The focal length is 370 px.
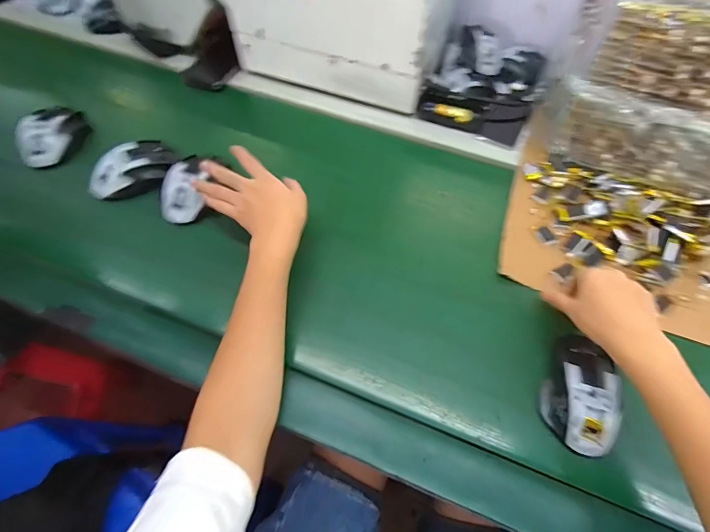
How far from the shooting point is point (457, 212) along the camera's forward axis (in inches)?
21.13

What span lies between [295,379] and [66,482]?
13.91 inches

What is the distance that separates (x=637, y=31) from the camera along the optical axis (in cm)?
41.4

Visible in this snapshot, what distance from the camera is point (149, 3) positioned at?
698 mm

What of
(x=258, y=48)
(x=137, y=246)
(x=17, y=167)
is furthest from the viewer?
(x=137, y=246)

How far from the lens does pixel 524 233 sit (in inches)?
19.73

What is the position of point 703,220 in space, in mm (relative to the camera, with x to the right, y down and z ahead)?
(444, -57, 452)

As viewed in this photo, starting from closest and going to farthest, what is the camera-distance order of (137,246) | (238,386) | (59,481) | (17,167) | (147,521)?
1. (147,521)
2. (238,386)
3. (59,481)
4. (17,167)
5. (137,246)

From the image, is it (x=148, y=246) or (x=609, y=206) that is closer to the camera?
(x=609, y=206)

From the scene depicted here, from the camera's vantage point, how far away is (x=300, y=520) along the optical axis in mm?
434

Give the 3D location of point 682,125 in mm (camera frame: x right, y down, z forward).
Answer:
(412, -176, 445)

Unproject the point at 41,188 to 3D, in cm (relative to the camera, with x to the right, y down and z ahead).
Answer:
(-49.9, -12.4, 62.6)

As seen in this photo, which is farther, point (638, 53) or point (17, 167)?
point (17, 167)

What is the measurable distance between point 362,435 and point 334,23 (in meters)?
0.572

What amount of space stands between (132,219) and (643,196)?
0.928 metres

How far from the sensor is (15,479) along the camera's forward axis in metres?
0.615

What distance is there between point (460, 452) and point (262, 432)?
0.615 feet

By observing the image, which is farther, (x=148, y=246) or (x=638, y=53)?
(x=148, y=246)

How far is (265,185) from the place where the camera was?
453 millimetres

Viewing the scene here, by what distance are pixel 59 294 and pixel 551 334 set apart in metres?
0.916

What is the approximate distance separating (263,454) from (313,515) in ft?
0.463

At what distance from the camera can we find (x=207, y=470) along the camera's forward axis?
0.971 feet

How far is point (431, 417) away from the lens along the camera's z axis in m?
0.378
